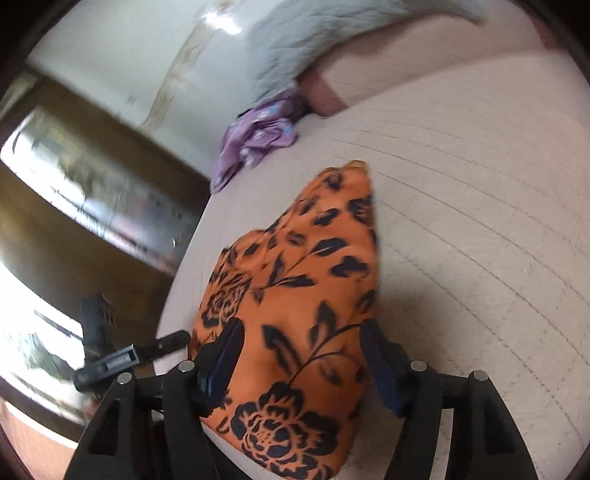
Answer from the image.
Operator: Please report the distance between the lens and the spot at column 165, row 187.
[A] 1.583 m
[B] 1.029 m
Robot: B
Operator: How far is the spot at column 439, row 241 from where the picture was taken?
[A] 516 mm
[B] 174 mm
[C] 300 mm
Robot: B
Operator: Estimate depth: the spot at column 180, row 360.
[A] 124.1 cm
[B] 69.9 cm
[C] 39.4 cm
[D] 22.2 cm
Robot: C
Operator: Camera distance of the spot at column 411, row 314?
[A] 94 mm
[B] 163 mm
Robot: B
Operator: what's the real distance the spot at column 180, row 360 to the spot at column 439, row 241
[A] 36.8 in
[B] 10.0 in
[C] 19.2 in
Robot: C
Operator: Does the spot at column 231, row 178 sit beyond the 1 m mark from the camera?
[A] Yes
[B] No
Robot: B
